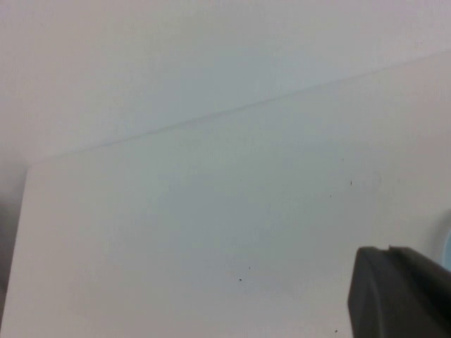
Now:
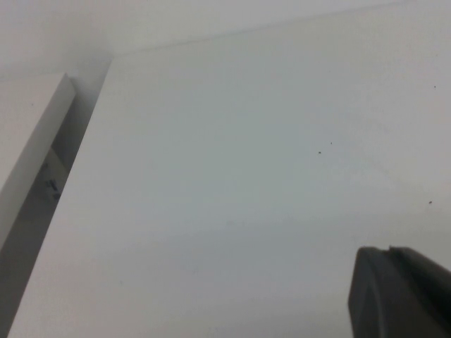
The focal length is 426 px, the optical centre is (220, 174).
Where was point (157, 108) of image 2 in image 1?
[77, 240]
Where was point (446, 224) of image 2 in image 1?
out of view
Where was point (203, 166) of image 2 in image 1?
[129, 316]
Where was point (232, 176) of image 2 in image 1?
[158, 327]
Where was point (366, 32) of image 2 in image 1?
[265, 134]
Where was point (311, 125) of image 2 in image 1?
[225, 256]
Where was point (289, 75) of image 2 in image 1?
[201, 191]
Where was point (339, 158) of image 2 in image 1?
[252, 297]
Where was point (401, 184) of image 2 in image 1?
[305, 325]
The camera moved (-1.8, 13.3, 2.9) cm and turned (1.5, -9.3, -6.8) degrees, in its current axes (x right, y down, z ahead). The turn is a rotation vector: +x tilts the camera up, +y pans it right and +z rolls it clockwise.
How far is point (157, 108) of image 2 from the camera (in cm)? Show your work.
In image 1: (77, 240)
Lens distortion: small
Corrected for the turn = (77, 240) rotated by (-1.5, 9.3, 6.8) degrees = (143, 236)
Disparity in y = 236 − 108 = 128 px
Pixels from centre = 236 − 174 = 62 px
Depth = (focal length × move down − pixels from centre × move ahead) / disparity = (426 × 13.3 − 62 × 2.9) / 128 = (5665.8 − 179.8) / 128 = 5486 / 128 = 42.9 cm
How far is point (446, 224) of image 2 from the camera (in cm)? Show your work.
In image 1: out of view, so can't triangulate
Depth by eye ≈ 26.7 cm
